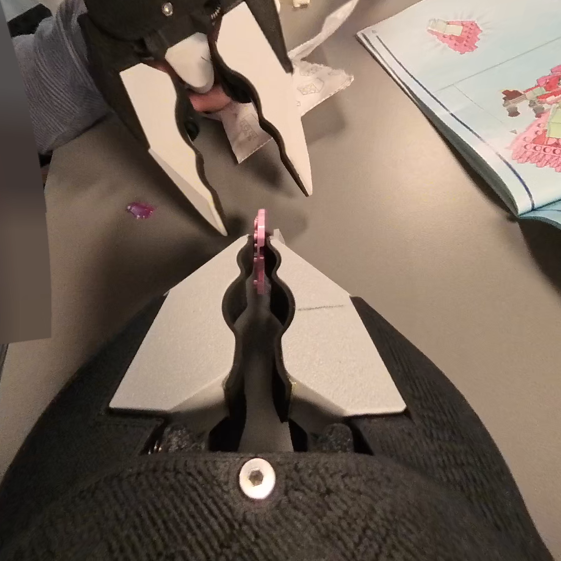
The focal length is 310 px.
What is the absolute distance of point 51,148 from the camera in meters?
0.302

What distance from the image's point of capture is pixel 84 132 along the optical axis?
300 millimetres

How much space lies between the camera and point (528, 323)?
14.0cm

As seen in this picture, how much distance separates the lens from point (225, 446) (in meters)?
0.152

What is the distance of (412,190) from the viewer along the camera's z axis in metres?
0.178

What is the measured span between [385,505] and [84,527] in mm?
45

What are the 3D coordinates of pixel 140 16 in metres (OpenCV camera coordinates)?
(-0.071, -0.133, 0.143)

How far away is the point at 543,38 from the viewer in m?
0.191

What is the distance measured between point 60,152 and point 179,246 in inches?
8.52

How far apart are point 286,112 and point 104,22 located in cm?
10.2

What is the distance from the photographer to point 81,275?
22.2 cm

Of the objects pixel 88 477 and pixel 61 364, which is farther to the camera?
pixel 61 364

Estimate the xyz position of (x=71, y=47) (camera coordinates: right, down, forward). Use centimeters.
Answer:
(-17.5, -19.6, 23.4)

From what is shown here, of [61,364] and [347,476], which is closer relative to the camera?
[347,476]

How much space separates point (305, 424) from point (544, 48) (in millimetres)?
256

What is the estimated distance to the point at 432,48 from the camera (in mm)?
214

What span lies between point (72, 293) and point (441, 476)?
24.5 cm

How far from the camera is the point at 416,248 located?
16.5 centimetres

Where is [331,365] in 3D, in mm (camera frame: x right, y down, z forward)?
(12, 20, 76)

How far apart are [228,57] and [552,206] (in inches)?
6.87
